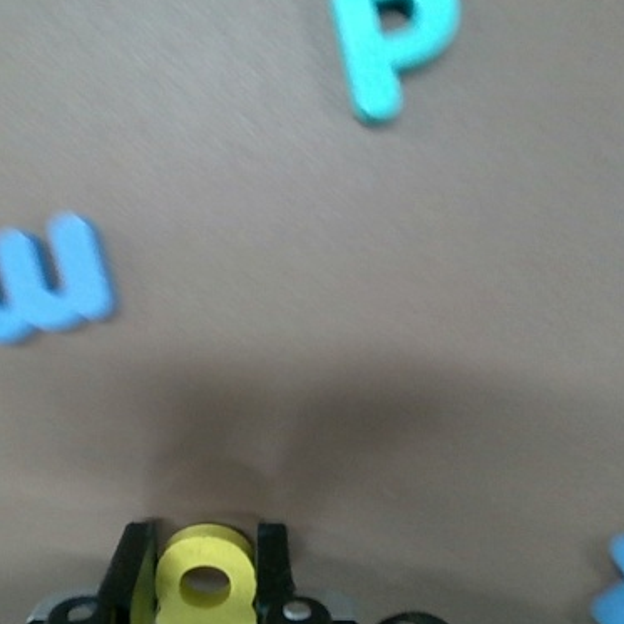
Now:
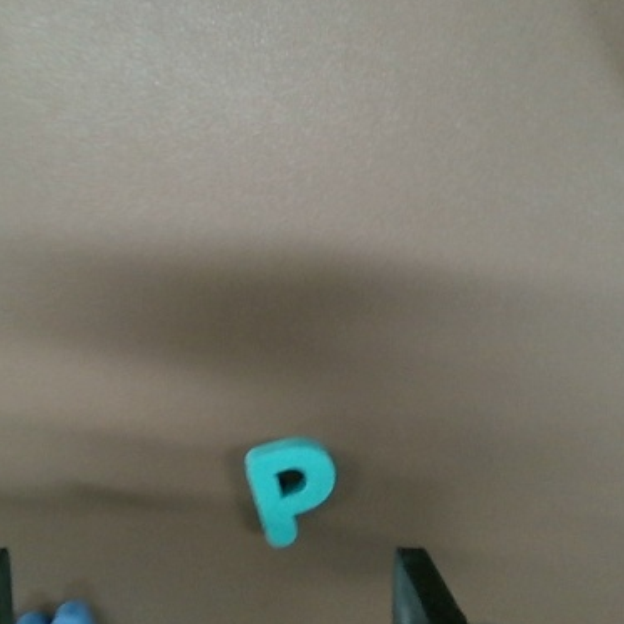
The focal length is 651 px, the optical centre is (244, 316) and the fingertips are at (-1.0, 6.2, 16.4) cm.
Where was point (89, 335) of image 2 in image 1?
out of view
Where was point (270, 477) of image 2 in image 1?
[364, 3]
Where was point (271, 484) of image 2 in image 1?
[366, 13]
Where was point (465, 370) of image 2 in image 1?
out of view
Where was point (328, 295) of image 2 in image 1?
out of view
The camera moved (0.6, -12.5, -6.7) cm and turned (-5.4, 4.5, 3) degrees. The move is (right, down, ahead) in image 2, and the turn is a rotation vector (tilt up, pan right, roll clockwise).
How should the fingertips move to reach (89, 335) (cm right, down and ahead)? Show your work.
In image 1: out of view, so can't triangulate
Depth by eye ≈ 19.3 cm
Right of the camera = (x - centre x) · depth / focal length = (89 - 244) · 19.3 / 651 = -4.6 cm
Down from the camera = (y - centre y) · depth / focal length = (335 - 316) · 19.3 / 651 = 0.6 cm
Offset = (right, down, depth) - fingertips = (-4.6, 0.6, 19.3) - (-1.0, 6.2, 16.4) = (-3.6, -5.6, 2.9) cm
Between the fingers? no
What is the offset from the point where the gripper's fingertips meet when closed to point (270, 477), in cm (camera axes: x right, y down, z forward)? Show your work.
In image 1: (364, 3)
Lens distortion: small
Without the rotation = (364, 3) rotated by (5.4, -4.5, -3) degrees = (298, -77)
Disparity in y = -77 - 477 = -554 px
Pixels from centre = -77 - 316 = -393 px
Depth = (focal length · move down - pixels from centre · move ahead) / disparity = (651 · (-12.5) - (-393) · (-6.7)) / (-554) = (-8137.5 - 2633.1) / (-554) = -10770.6 / (-554) = 19.4 cm
Right of the camera = (x - centre x) · depth / focal length = (270 - 244) · 19.4 / 651 = 0.8 cm
Down from the camera = (y - centre y) · depth / focal length = (477 - 316) · 19.4 / 651 = 4.8 cm
Offset = (right, down, depth) - fingertips = (0.8, 4.8, 19.4) - (-1.0, 6.2, 16.4) = (1.8, -1.4, 3.0) cm
Between the fingers? no
